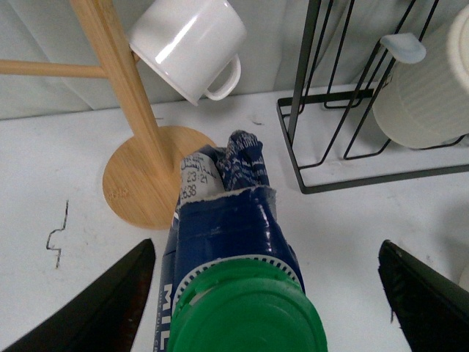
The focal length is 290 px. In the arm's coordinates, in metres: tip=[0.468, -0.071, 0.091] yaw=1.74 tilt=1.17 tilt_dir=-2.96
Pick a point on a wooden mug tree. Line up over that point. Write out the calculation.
Wooden mug tree: pixel (135, 108)
Going straight down, the gripper lands at: (259, 242)
Gap right in the image ≈ -0.083 m
Gap up in the image ≈ 0.129 m
Image right, in the arm's axes = (cos(yaw), sin(yaw)) = (cos(1.74), sin(1.74)) = (-0.168, 0.986)
Image up, in the arm's axes = (-sin(yaw), cos(yaw)) = (-0.986, -0.168)
Move = gap right × image right + gap up × image up = -0.083 × (-0.168, 0.986) + 0.129 × (-0.986, -0.168) = (-0.113, -0.104) m
Target = tip + move = (0.468, -0.071) + (-0.113, -0.104) = (0.355, -0.175) m
Distance to move = √((-0.113)² + (-0.104)²) = 0.154 m
Lined up before the move (within 0.02 m)? 0.154 ≥ 0.02, so no
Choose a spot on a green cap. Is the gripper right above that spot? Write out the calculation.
Green cap: pixel (245, 312)
Going straight down, the gripper lands at: (259, 242)
Gap right in the image ≈ -0.007 m
Gap up in the image ≈ -0.032 m
Image right, in the arm's axes = (cos(yaw), sin(yaw)) = (cos(1.74), sin(1.74)) = (-0.168, 0.986)
Image up, in the arm's axes = (-sin(yaw), cos(yaw)) = (-0.986, -0.168)
Move = gap right × image right + gap up × image up = -0.007 × (-0.168, 0.986) + (-0.032) × (-0.986, -0.168) = (0.033, -0.002) m
Target = tip + move = (0.468, -0.071) + (0.033, -0.002) = (0.501, -0.073) m
Distance to move = √(0.033² + (-0.002)²) = 0.033 m
Lined up (within 0.02 m)? 0.033 ≥ 0.02, so no
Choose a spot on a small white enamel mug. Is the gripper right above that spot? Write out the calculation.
Small white enamel mug: pixel (192, 45)
Going straight down, the gripper lands at: (259, 242)
Gap right in the image ≈ -0.037 m
Gap up in the image ≈ 0.143 m
Image right, in the arm's axes = (cos(yaw), sin(yaw)) = (cos(1.74), sin(1.74)) = (-0.168, 0.986)
Image up, in the arm's axes = (-sin(yaw), cos(yaw)) = (-0.986, -0.168)
Move = gap right × image right + gap up × image up = -0.037 × (-0.168, 0.986) + 0.143 × (-0.986, -0.168) = (-0.135, -0.061) m
Target = tip + move = (0.468, -0.071) + (-0.135, -0.061) = (0.333, -0.132) m
Distance to move = √((-0.135)² + (-0.061)²) = 0.148 m
Lined up (within 0.02 m)? 0.148 ≥ 0.02, so no
